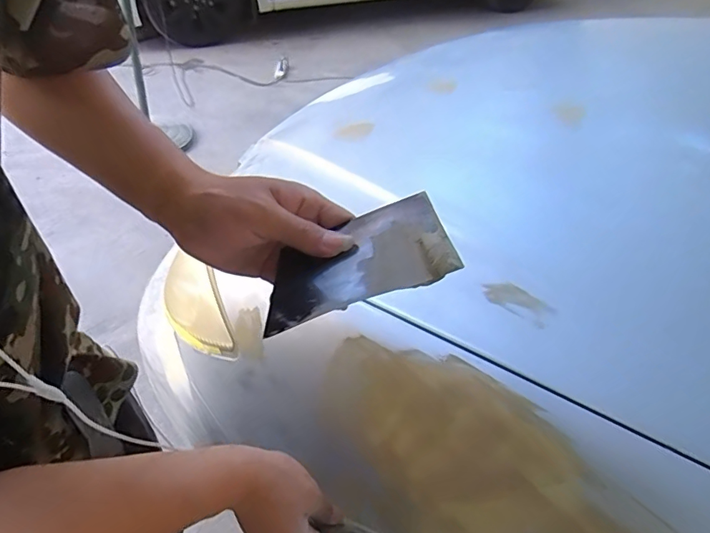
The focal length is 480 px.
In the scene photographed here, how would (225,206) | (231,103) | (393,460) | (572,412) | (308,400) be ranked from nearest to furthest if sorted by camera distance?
(225,206) < (572,412) < (393,460) < (308,400) < (231,103)

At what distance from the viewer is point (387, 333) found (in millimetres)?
480

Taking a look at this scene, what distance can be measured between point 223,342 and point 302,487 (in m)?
0.248

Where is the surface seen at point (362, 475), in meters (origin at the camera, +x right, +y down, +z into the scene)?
(0.007, 0.205, 0.474)

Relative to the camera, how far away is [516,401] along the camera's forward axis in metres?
0.405

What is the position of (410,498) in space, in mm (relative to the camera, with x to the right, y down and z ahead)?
(50, 212, 442)

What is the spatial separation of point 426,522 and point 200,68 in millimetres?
2730

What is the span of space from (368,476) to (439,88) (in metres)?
0.746

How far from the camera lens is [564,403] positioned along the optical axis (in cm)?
39.5

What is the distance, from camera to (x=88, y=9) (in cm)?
33.3

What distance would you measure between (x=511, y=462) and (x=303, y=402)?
220 mm

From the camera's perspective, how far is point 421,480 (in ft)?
1.431

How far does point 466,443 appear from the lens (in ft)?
1.365

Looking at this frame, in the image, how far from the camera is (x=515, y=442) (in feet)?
1.298

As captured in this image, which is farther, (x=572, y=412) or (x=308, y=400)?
(x=308, y=400)

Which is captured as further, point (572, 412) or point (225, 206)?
point (572, 412)

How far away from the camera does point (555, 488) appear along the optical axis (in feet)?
1.235

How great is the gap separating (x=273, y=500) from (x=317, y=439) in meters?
0.114

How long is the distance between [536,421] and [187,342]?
1.602ft

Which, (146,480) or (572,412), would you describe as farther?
(572,412)

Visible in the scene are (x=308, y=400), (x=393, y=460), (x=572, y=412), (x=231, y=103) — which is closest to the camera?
(x=572, y=412)

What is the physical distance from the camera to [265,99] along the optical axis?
8.477ft

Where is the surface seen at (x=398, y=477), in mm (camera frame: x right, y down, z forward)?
(40, 196, 449)
